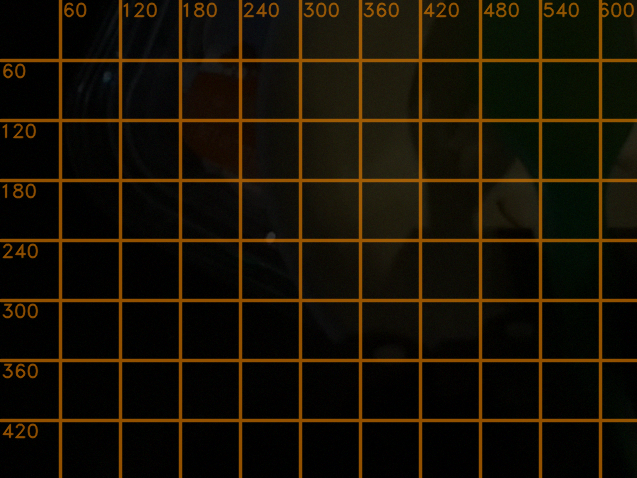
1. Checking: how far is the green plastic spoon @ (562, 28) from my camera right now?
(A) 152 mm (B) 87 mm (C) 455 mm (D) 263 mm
(A) 152 mm
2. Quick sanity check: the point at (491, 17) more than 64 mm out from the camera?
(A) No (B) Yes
(B) Yes
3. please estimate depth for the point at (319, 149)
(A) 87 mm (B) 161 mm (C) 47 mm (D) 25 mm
(B) 161 mm
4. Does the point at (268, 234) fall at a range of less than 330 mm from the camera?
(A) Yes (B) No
(A) Yes
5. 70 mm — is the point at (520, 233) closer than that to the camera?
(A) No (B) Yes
(A) No
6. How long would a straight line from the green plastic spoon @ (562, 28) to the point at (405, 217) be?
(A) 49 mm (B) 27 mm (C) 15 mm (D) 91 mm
(A) 49 mm
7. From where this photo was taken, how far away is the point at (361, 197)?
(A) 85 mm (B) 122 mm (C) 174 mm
(C) 174 mm
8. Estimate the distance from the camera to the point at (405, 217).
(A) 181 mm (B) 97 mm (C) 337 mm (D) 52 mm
(A) 181 mm
